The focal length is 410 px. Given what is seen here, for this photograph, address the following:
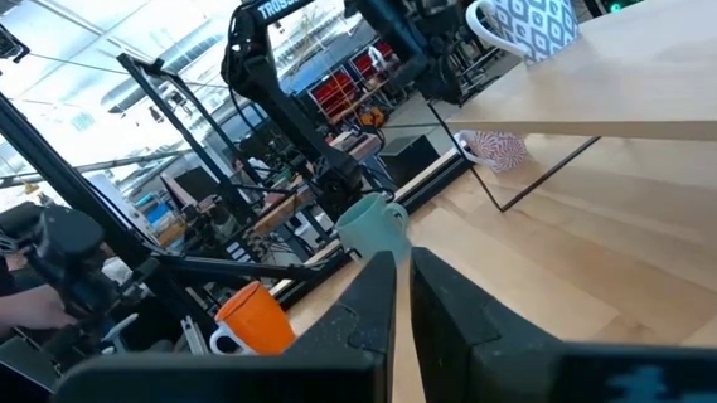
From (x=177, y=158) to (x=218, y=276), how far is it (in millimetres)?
4058

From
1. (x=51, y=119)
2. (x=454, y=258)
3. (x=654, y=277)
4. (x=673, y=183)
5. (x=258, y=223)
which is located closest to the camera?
(x=654, y=277)

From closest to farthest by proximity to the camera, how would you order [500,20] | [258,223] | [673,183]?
[673,183] → [500,20] → [258,223]

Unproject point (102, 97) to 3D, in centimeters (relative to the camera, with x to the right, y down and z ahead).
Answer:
(-256.6, -104.3, 406.1)

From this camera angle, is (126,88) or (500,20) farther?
(126,88)

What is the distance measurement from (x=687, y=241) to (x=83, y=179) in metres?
0.847

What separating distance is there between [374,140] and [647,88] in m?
1.910

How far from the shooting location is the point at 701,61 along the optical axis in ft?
0.730

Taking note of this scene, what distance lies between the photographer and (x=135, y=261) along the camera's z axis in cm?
72.1

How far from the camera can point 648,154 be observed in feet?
1.482

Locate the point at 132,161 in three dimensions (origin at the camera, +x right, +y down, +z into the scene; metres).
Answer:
(-2.344, -0.413, 4.219)

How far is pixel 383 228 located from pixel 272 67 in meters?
0.355

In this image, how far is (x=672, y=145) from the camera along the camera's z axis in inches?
17.18

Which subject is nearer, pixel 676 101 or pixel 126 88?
pixel 676 101

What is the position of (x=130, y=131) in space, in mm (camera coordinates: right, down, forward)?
(-2365, -726, 4208)

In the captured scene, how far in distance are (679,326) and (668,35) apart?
0.658ft

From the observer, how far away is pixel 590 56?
14.10 inches

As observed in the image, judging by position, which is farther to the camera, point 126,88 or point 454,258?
point 126,88

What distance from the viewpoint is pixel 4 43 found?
2680mm

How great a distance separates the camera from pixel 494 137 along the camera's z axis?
2.102 feet

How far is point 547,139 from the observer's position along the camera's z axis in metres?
0.661

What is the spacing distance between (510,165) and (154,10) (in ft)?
12.681

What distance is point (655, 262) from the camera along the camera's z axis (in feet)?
1.058
